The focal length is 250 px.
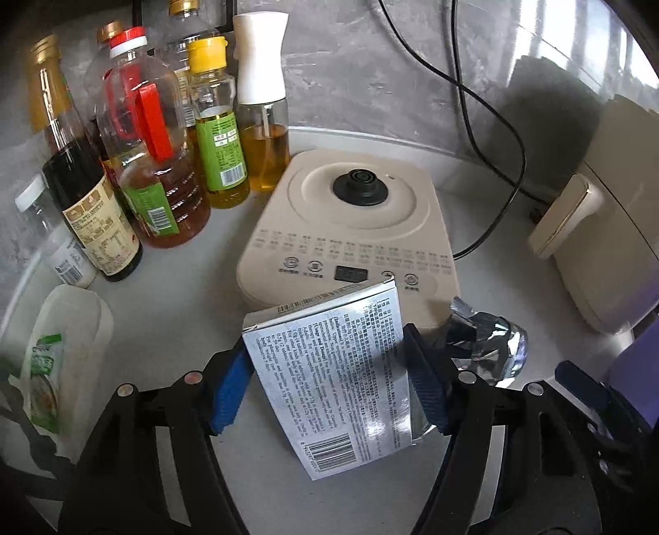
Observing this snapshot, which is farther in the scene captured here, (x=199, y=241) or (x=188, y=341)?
(x=199, y=241)

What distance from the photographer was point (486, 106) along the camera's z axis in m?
0.196

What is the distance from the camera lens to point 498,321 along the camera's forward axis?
135mm

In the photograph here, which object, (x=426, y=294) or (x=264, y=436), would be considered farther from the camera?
(x=426, y=294)

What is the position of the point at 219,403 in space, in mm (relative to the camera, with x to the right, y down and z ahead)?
(-36, 46, 68)

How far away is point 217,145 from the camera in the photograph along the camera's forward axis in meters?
0.207

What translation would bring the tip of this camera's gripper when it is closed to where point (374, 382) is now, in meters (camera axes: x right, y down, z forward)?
(0.020, 0.018, -0.028)

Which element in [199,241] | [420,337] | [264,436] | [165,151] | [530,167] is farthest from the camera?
[530,167]

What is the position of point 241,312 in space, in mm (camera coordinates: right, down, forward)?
(-68, 38, 187)

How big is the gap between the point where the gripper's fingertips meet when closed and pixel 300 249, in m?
0.082

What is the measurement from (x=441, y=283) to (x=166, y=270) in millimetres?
243

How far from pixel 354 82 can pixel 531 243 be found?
280 millimetres

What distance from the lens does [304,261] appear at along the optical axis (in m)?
0.188

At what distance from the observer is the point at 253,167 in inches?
10.31

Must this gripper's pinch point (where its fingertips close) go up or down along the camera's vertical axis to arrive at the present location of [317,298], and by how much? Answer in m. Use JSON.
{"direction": "up", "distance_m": 0.021}

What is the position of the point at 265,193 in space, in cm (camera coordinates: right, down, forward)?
(-7.5, -8.4, 28.5)

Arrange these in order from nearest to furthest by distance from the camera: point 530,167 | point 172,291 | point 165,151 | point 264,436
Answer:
point 264,436, point 165,151, point 172,291, point 530,167

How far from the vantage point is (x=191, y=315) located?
181 millimetres

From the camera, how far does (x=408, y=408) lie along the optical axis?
10.9 cm

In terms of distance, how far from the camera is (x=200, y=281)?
20.3 centimetres

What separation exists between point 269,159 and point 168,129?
12.5cm

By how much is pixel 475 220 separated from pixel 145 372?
0.379m

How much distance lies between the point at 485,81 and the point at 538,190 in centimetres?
18.9

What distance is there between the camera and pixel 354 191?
0.780ft

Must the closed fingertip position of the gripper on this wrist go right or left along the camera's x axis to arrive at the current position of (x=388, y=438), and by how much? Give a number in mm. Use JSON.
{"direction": "right", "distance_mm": 31}

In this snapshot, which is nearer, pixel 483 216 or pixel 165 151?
pixel 165 151

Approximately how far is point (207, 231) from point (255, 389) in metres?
0.168
